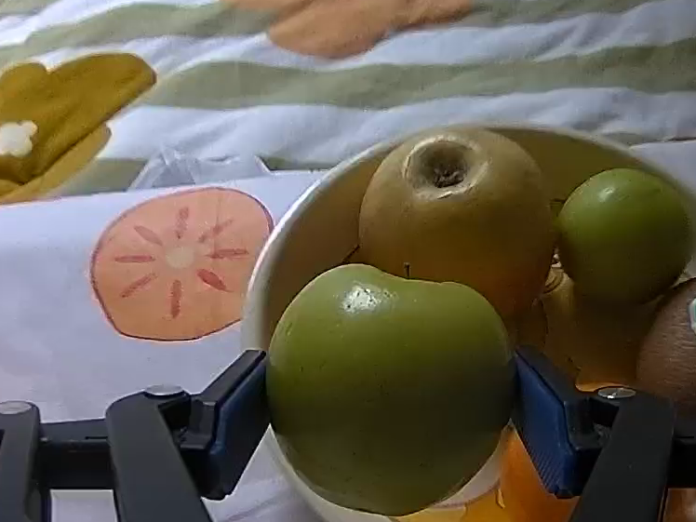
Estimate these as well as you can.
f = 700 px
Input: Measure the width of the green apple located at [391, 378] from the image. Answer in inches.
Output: Somewhere near 1.9 in.
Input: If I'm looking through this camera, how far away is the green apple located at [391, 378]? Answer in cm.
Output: 12.3 cm.
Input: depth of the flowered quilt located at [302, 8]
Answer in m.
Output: Around 0.765 m.
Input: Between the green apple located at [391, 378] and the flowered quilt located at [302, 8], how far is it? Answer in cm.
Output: roughly 69.9 cm
